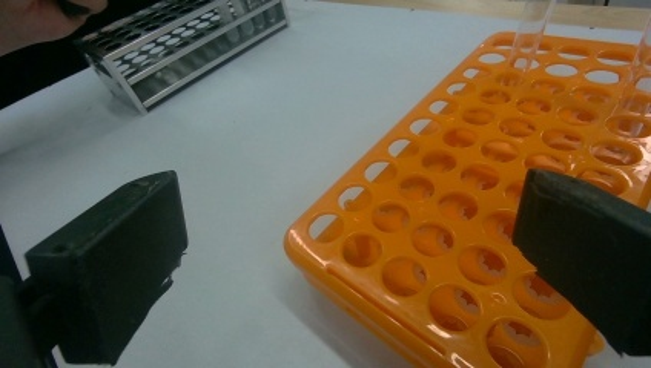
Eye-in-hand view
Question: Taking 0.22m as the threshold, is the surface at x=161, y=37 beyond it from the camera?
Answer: yes

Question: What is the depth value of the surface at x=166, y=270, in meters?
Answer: 0.077m

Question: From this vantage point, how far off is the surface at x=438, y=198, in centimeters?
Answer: 16.2cm

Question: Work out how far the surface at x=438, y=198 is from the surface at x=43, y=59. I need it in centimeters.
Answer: 64.8cm

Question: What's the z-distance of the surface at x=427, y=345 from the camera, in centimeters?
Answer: 12.0cm

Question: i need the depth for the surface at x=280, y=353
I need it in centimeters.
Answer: 17.5cm

